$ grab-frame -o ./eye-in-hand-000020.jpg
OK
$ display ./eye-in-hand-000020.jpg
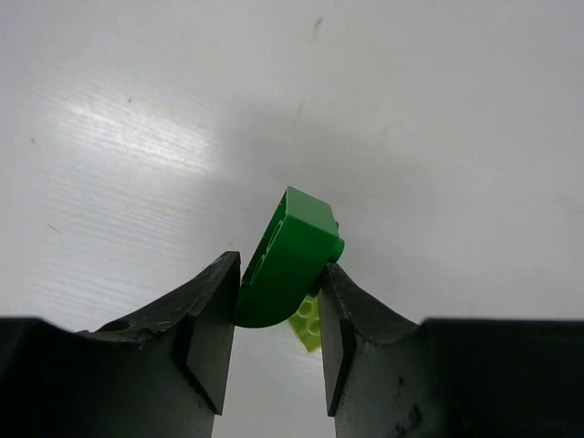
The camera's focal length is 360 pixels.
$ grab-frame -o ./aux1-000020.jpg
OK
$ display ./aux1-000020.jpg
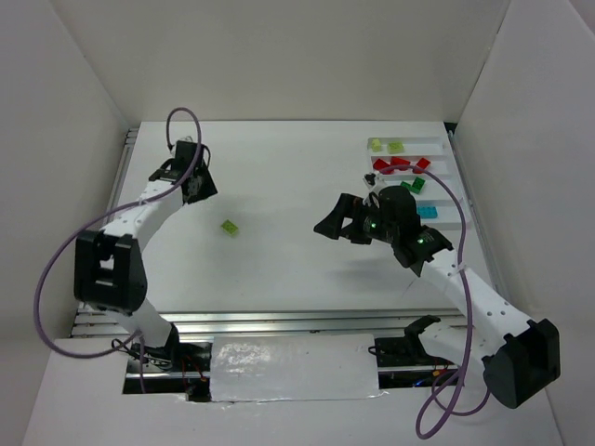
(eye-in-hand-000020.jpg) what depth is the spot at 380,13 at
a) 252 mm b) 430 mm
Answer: a
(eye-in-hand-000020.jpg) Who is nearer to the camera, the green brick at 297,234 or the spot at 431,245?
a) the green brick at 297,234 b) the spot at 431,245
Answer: a
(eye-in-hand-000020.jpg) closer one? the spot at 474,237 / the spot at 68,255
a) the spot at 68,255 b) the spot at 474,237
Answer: a
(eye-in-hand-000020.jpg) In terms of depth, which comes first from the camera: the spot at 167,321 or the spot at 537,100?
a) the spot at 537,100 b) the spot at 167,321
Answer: b
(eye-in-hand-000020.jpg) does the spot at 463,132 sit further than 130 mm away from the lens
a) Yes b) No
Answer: a
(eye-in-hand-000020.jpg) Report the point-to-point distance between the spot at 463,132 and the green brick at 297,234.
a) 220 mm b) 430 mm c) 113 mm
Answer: a
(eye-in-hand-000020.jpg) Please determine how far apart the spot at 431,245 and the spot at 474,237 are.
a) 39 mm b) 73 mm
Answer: a
